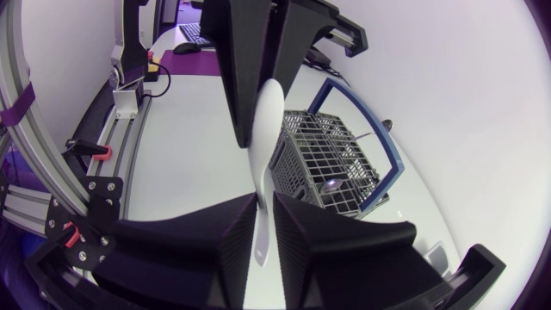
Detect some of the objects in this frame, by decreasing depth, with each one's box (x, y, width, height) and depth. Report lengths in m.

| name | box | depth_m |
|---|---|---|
| black keyboard | [179, 22, 35, 25] | 0.914 |
| black computer mouse | [173, 42, 28, 12] | 0.690 |
| metal spoon | [319, 178, 25, 17] | 0.249 |

